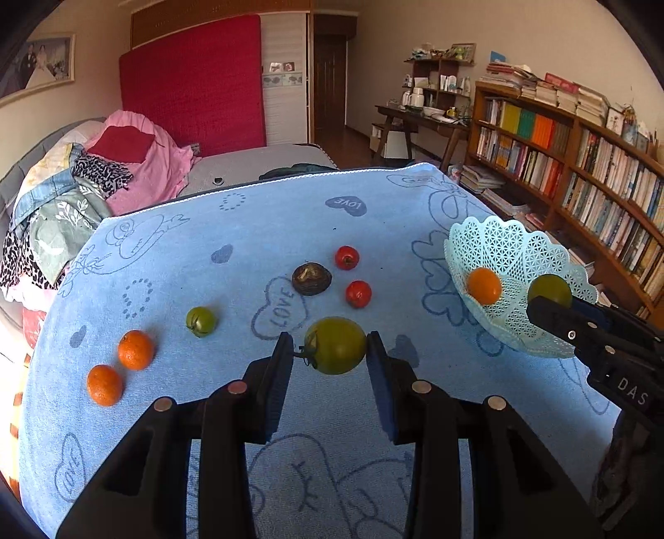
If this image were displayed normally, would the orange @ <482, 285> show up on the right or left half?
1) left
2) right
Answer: 2
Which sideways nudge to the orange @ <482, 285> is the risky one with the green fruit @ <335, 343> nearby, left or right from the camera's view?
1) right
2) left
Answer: 2
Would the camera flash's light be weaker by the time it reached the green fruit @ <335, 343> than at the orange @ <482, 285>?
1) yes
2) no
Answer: 2
